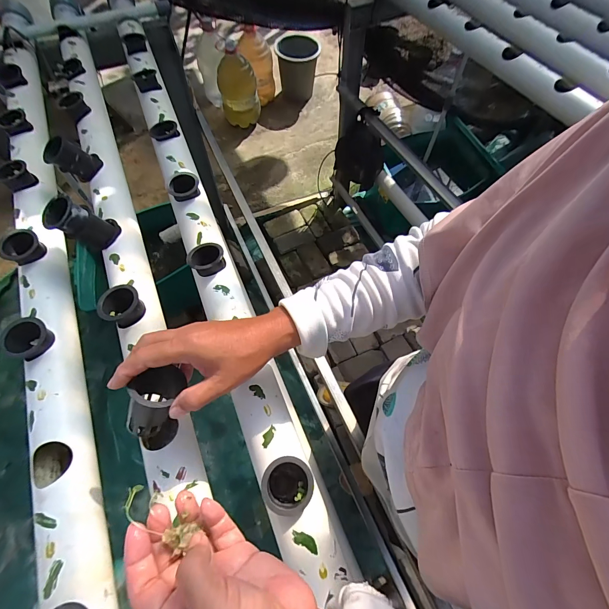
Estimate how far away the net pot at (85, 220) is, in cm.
44.4
